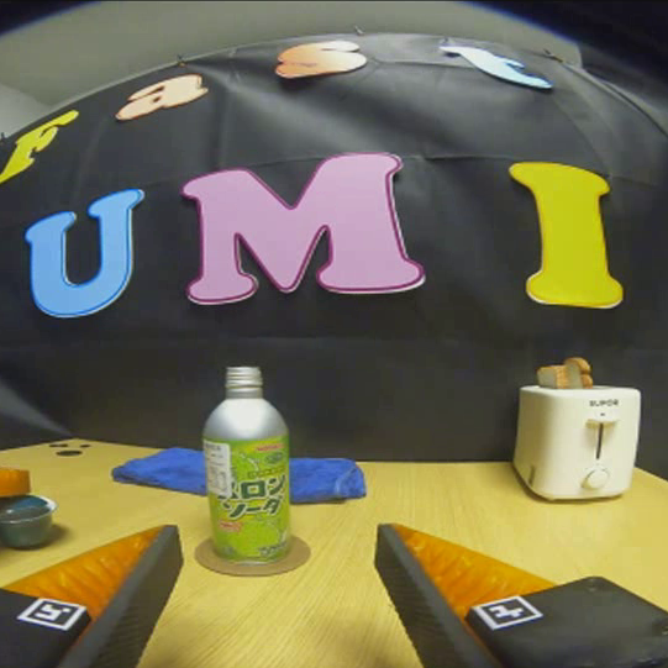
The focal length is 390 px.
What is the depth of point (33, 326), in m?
0.682
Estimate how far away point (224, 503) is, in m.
0.290
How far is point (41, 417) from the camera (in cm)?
73.3
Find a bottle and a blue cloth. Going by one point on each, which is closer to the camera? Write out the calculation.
Bottle: at (246, 430), depth ~ 28.3 cm
Blue cloth: at (329, 479), depth ~ 50.1 cm
Comparison: 28.3 < 50.1
Closer: bottle
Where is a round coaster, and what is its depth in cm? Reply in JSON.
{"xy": [208, 556], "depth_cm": 32.0}
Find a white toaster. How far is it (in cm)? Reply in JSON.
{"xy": [576, 448], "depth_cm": 34.8}
